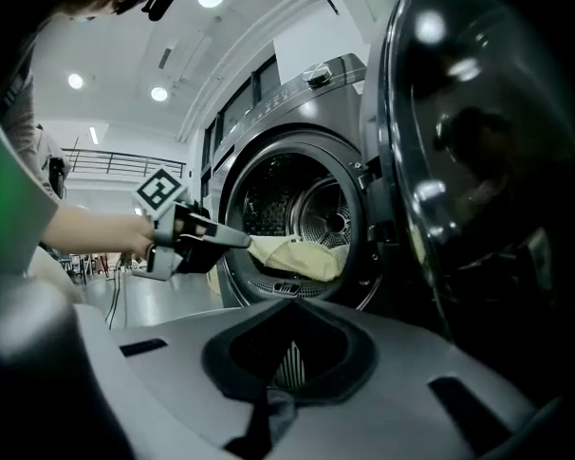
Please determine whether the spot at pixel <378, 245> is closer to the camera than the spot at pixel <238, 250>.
Yes

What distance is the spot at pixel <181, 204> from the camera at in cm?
17.2 cm, roughly.

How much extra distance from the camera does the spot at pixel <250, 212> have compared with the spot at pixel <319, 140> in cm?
24.3 cm.

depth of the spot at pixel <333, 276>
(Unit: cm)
Roughly 24.7 cm.

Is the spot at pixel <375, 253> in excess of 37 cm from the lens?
No

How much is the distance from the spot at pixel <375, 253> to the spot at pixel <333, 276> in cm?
Approximately 9.1 cm.

